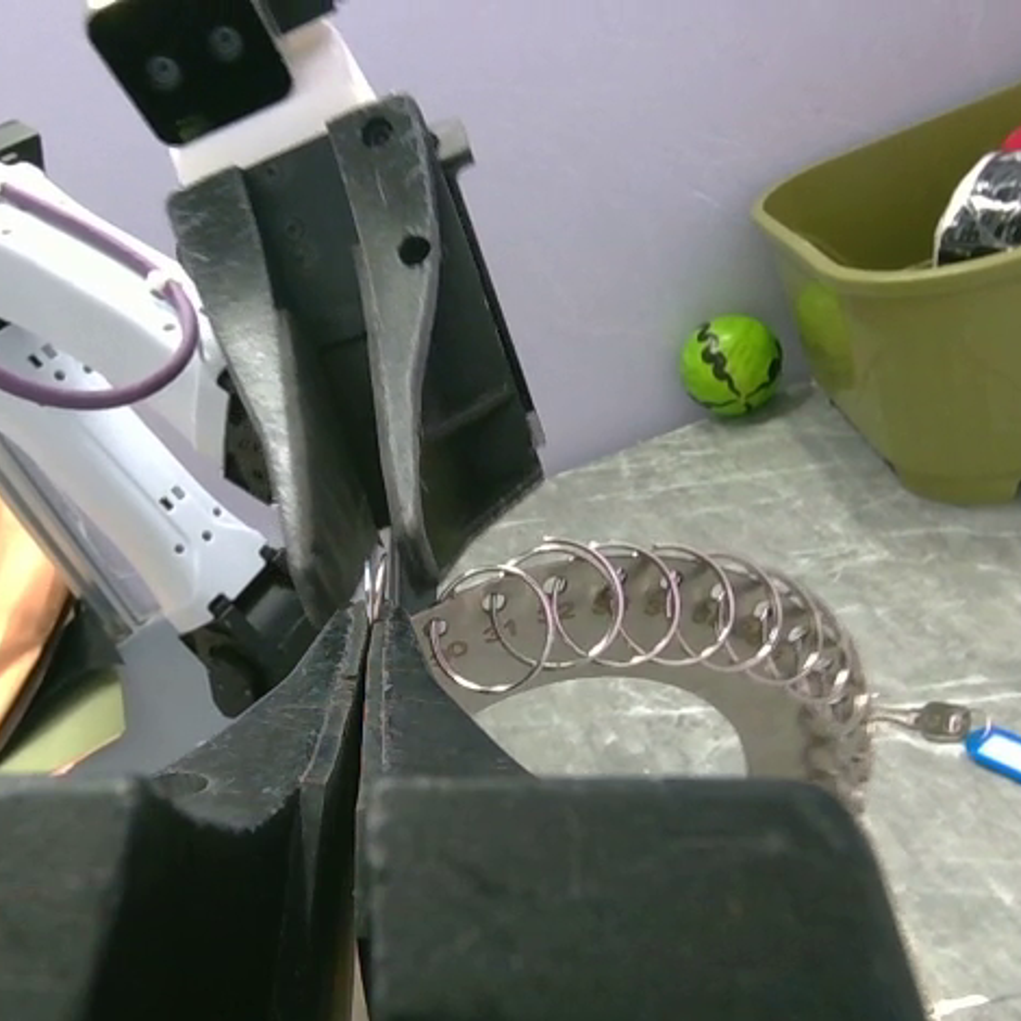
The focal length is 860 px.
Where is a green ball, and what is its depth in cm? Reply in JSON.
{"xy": [728, 359], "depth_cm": 68.5}
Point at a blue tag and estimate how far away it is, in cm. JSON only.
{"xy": [1009, 754], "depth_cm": 38.9}
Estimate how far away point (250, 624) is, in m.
0.495
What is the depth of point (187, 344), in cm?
36.0
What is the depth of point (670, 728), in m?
0.487
